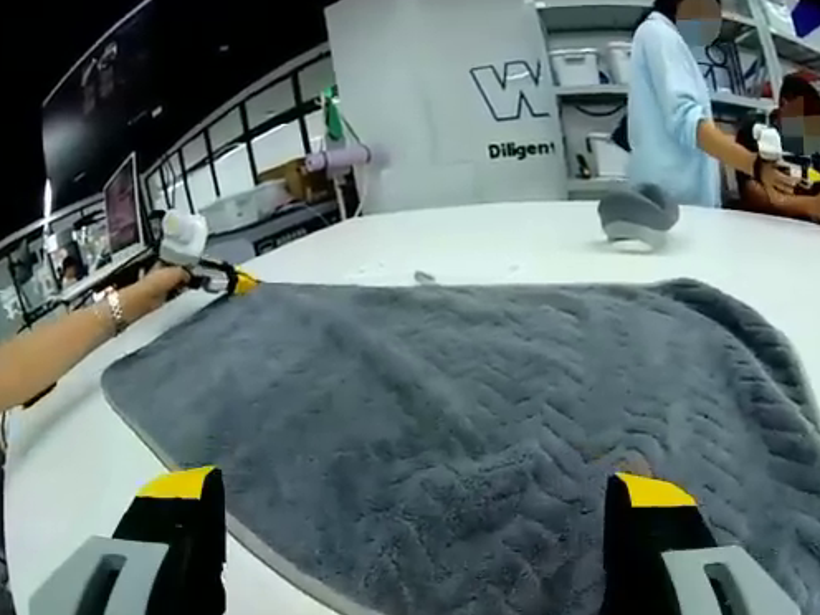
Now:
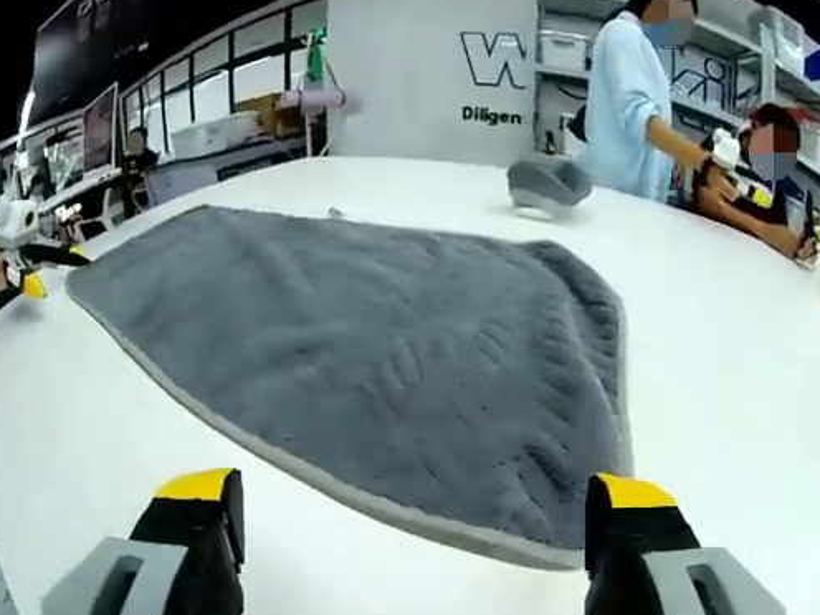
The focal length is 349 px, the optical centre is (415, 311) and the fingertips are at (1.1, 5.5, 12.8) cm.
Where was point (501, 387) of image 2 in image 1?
[742, 476]
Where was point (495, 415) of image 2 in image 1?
[752, 512]
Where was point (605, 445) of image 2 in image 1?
out of view
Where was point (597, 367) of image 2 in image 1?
[809, 422]
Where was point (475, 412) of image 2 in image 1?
[739, 518]
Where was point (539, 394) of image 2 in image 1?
[779, 471]
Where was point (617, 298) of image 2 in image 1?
[781, 334]
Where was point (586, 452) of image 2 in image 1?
out of view
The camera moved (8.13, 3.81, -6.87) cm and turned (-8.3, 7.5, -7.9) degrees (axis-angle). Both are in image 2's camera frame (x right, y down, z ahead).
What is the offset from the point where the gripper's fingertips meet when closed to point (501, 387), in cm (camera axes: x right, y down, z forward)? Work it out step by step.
In image 1: (742, 476)
Lens distortion: too large to triangulate
Depth by eye ~ 19.5 cm
Right of the camera ~ 5.0 cm
Down from the camera ~ 4.4 cm
From the fingertips = (right, down, depth) - fingertips = (5.0, 4.4, 19.5) - (1.1, 5.5, 12.8) = (3.9, -1.1, 6.7) cm
Between the fingers? no
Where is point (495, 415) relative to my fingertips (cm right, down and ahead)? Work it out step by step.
In image 1: (752, 512)
Lens distortion: too large to triangulate
Depth by eye ~ 17.6 cm
Right of the camera ~ 4.2 cm
Down from the camera ~ 5.5 cm
From the fingertips = (right, down, depth) - fingertips = (4.2, 5.5, 17.6) - (1.1, 5.5, 12.8) = (3.1, 0.0, 4.8) cm
Between the fingers? no
